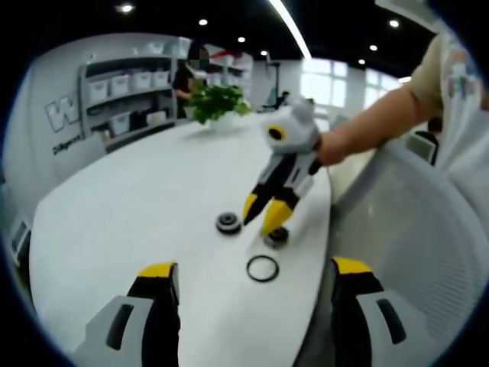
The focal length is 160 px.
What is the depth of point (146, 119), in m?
1.81
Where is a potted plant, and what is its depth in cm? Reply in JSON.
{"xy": [212, 102], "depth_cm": 74.3}
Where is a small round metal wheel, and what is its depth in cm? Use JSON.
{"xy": [228, 223], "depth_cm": 26.1}
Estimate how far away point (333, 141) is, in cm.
24.0
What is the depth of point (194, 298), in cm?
16.6
